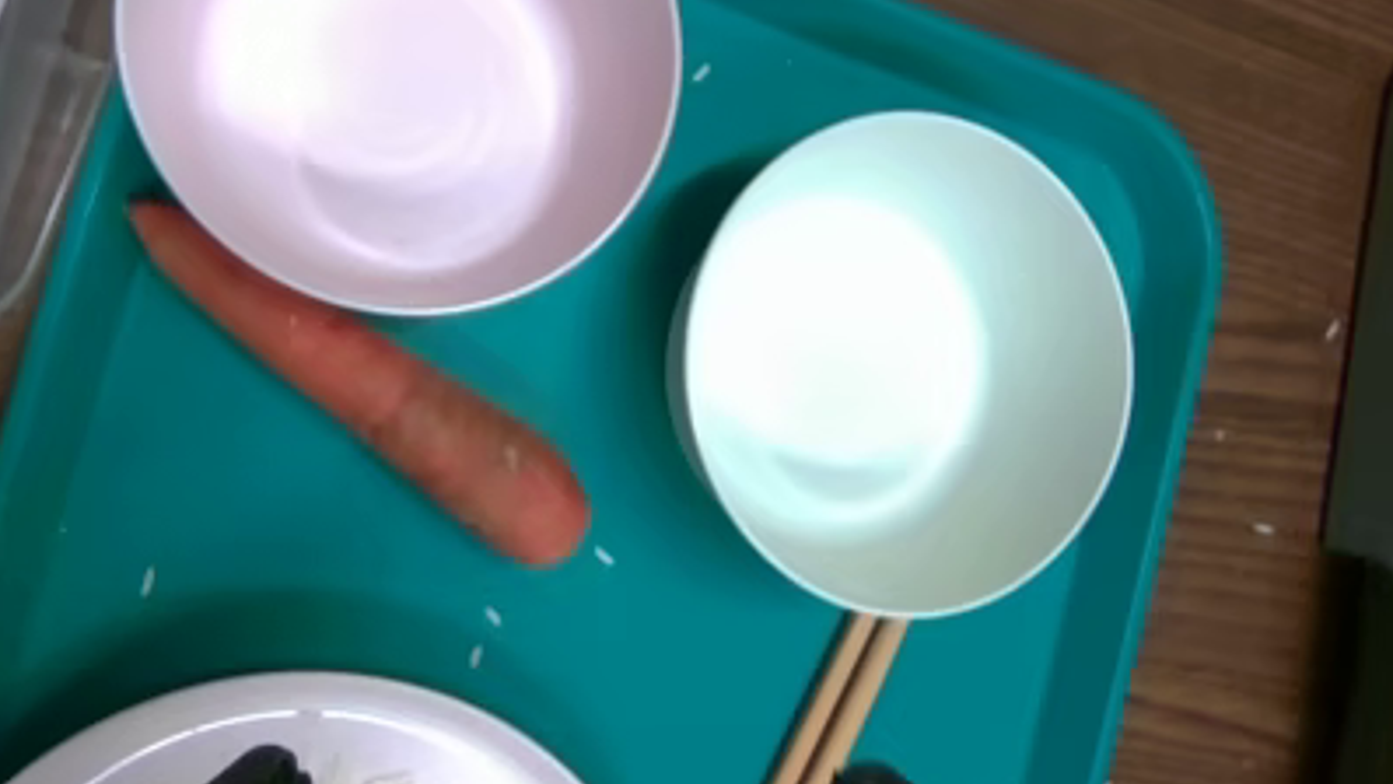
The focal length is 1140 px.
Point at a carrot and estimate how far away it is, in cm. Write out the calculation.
Pixel: (474, 456)
Edge pixels: (155, 203), (579, 542)
Size in pixels = √((579 - 155)² + (542 - 203)²) = 543 px
Real size ≈ 12.6 cm
Distance = focal length · real size / size in pixels = 1140 · 12.6 / 543 = 26.5 cm
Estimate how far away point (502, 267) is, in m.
0.266
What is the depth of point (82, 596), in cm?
26.7
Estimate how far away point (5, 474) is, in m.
0.253
